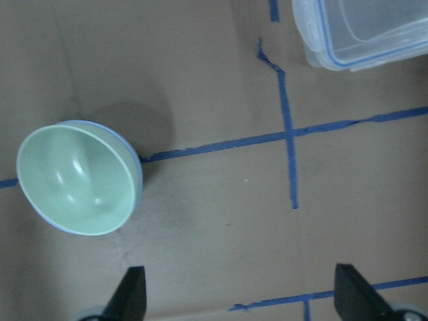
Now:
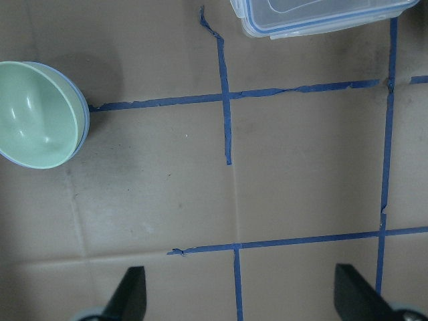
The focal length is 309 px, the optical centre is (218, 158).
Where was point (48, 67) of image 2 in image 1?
[95, 124]
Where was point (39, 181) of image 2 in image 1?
[86, 241]
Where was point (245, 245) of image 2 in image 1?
[316, 296]
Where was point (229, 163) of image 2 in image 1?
[295, 207]
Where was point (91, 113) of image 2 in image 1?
[142, 165]
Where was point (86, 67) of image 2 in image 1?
[132, 115]
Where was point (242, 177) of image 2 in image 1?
[311, 222]
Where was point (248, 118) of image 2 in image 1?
[315, 156]
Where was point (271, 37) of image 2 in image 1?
[352, 70]
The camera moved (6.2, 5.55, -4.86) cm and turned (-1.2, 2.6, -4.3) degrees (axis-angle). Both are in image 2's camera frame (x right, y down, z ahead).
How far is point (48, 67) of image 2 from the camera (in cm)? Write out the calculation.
Same point in image 1: (95, 124)
Lens distortion: small
Corrected for the turn = (95, 124) rotated by (1.2, -2.6, 4.3) degrees = (81, 107)
Shift in y = 107 - 67 = 40 px
Pixels from centre = 107 - 158 = -51 px
Depth = (focal length * move down - pixels from centre * move ahead) / shift = (309 * 5.55 - (-51) * (-4.86)) / 40 = (1714.95 - 247.86) / 40 = 1467.09 / 40 = 36.7 cm
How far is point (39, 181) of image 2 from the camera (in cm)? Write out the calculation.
Same point in image 1: (86, 241)
Lens distortion: small
Corrected for the turn = (86, 241) rotated by (1.2, -2.6, 4.3) degrees = (64, 225)
Shift in y = 225 - 181 = 44 px
Pixels from centre = 225 - 158 = 67 px
Depth = (focal length * move down - pixels from centre * move ahead) / shift = (309 * 5.55 - 67 * (-4.86)) / 44 = (1714.95 - (-325.62)) / 44 = 2040.57 / 44 = 46.4 cm
